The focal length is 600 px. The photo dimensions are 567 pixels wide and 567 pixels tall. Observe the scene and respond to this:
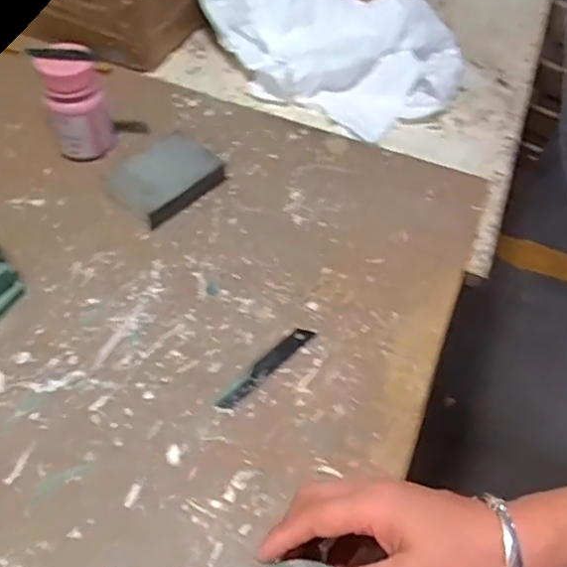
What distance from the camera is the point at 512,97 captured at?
0.732m

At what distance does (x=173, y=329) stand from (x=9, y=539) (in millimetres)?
185

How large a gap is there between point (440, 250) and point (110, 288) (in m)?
0.301

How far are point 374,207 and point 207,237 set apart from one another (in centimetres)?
16.7

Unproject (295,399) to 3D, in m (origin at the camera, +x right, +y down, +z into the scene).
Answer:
(0.009, 0.088, 0.457)

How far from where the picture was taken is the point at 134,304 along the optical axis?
0.505 meters

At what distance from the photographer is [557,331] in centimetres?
160.3

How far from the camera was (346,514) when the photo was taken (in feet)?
1.056

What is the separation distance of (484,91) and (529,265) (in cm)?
109.0

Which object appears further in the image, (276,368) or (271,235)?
(271,235)

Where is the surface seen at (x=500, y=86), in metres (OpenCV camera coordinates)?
(0.278, -0.252, 0.761)

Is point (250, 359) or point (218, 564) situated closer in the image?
point (218, 564)

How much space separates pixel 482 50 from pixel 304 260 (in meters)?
0.511

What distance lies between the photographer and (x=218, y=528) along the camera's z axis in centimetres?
39.8

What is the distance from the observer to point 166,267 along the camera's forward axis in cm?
53.4

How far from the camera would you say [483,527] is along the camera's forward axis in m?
0.313

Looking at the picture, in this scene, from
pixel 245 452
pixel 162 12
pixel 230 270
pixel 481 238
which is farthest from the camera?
pixel 162 12

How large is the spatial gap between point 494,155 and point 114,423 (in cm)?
50.1

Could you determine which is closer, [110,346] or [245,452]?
[245,452]

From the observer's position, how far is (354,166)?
62.2cm

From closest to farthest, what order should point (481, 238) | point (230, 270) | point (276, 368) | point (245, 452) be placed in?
point (245, 452), point (276, 368), point (230, 270), point (481, 238)

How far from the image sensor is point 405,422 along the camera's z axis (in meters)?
0.449

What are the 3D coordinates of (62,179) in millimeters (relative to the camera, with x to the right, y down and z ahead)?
(-219, -103, 595)
